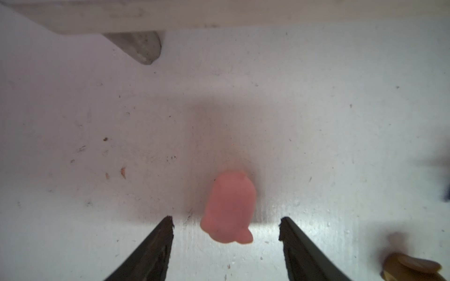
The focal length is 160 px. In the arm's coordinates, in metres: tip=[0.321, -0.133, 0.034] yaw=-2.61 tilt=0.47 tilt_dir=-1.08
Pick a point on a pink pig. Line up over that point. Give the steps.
Pink pig: at (228, 209)
Spot straight below the gripper: (226, 226)
Offset right in the image ≈ 0.001 m
Offset up in the image ≈ 0.010 m
Image right, in the arm's axes = (cos(yaw), sin(yaw)) = (cos(-2.61), sin(-2.61)) = (-0.862, -0.507)
Image up, in the arm's axes = (-sin(yaw), cos(yaw)) = (0.507, -0.862)
Move = offset right × image right + offset up × image up = 0.001 × (-0.862, -0.507) + 0.010 × (0.507, -0.862) = (0.004, -0.009) m
Target = tip + move = (0.321, -0.133) + (0.004, -0.009) = (0.325, -0.142) m
Distance to move = √(0.004² + (-0.009)²) = 0.010 m
Lined up to begin with (within 0.02 m)? 0.010 < 0.02, so yes
